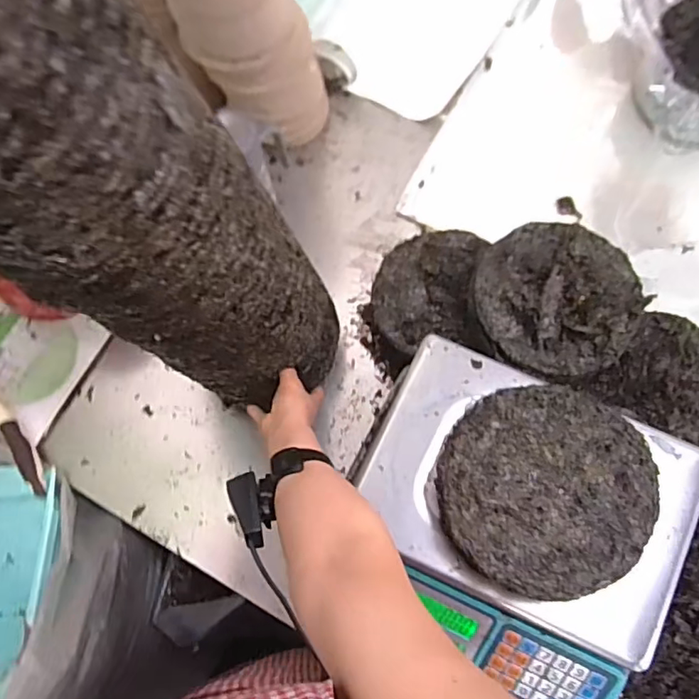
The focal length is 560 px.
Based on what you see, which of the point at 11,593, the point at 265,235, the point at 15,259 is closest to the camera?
the point at 15,259

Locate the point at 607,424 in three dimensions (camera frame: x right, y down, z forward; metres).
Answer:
(0.247, 0.074, 0.515)

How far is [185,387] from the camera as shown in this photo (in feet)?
2.56

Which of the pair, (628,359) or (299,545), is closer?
(299,545)

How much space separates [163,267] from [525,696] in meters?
0.52

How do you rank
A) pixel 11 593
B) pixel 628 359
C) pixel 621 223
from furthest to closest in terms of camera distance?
pixel 621 223 > pixel 11 593 > pixel 628 359

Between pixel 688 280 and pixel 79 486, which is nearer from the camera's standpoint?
pixel 79 486

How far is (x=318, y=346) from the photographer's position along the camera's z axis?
68.9cm

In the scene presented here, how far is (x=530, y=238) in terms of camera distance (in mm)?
710

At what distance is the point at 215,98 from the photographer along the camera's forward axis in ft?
3.06

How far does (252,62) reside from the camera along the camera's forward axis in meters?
0.79

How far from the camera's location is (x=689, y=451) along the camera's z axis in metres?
0.54

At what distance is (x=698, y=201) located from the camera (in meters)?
0.91

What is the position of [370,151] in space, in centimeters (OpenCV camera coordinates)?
(3.7, -28.9, 91.5)

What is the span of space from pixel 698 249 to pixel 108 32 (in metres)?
0.80

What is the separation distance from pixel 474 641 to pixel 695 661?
0.25 m

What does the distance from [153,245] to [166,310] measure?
7.6 centimetres

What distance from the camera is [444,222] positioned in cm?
84.5

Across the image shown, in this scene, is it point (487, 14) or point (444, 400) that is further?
point (487, 14)

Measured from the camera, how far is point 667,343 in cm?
69.2

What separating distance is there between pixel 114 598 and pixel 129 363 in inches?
12.28

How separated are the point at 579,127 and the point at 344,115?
0.39m

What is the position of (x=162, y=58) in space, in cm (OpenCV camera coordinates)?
(-11.1, -17.1, 38.4)
